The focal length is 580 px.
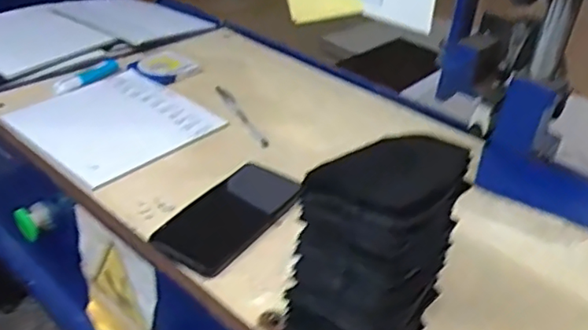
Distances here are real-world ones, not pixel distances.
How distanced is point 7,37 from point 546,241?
2.648 feet

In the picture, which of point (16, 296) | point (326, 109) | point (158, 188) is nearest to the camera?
point (158, 188)

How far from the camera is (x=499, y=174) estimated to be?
2.031 feet

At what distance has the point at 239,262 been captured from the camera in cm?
52.0

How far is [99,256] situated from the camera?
0.579m

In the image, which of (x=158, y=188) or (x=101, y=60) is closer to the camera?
(x=158, y=188)

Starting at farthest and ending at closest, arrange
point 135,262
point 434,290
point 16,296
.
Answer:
1. point 16,296
2. point 135,262
3. point 434,290

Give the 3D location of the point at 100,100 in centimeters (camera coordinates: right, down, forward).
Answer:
(-24.0, -8.1, 71.5)

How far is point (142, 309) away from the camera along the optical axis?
56.3cm

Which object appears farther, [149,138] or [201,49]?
[201,49]

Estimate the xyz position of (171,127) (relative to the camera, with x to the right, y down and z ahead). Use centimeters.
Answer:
(-14.4, -4.4, 67.6)

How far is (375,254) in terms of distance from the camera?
0.359 metres

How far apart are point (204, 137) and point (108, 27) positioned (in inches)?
17.59

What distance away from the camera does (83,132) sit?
0.645 meters

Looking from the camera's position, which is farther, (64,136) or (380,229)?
(64,136)

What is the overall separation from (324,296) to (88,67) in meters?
0.538

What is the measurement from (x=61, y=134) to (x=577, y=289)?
21.35 inches

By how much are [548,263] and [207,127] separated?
15.65 inches

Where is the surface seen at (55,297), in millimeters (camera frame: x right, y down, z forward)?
(-294, 163, 711)

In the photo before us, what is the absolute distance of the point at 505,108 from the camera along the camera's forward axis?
0.595 m

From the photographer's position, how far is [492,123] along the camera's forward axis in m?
0.613

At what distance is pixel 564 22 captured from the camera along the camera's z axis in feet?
1.779

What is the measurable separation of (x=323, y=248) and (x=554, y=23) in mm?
337
